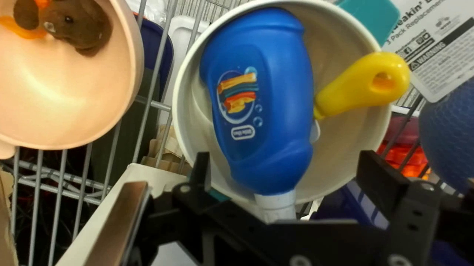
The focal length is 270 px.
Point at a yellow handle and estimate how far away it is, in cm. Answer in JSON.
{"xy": [363, 85], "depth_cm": 13.9}
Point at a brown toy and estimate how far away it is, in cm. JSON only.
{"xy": [79, 26], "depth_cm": 16.7}
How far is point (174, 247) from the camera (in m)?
0.17
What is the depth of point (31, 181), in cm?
25.0
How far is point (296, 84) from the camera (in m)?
0.14
